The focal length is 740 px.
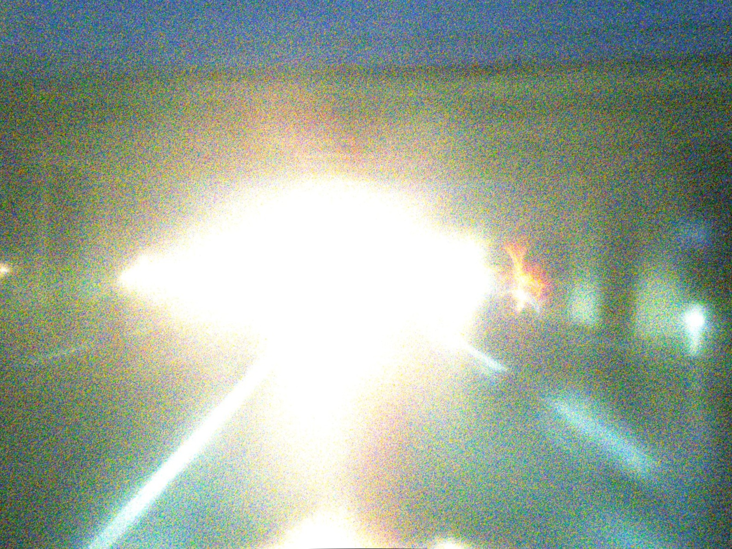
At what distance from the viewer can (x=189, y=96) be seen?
69.9ft

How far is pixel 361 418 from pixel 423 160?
19.0m

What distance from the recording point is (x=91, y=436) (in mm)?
6843

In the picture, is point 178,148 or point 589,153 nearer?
point 589,153

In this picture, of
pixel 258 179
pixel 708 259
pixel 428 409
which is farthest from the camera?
pixel 258 179

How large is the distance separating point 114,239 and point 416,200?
2915cm

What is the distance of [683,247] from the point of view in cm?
1507

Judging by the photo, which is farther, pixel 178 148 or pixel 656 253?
pixel 178 148

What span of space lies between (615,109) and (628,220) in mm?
4181

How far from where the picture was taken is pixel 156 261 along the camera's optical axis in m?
38.1

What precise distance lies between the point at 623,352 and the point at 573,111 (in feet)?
21.8

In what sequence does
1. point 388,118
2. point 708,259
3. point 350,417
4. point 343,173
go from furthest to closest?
point 343,173 > point 388,118 > point 708,259 > point 350,417

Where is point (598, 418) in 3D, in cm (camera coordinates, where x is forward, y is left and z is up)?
(783, -247, -145)

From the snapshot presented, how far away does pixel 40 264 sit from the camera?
1044 inches

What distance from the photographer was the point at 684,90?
14717mm

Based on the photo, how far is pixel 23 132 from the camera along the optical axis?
24.4 metres

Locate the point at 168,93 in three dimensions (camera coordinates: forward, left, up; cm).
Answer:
(2144, 575, 501)

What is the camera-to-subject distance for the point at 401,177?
3119 centimetres

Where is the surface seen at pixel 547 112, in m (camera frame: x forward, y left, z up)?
(19.77, -4.88, 4.14)

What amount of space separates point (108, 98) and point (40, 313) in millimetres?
8880

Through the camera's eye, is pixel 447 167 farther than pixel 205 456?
Yes

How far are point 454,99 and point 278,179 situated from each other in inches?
560

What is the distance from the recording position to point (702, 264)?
15.9 meters
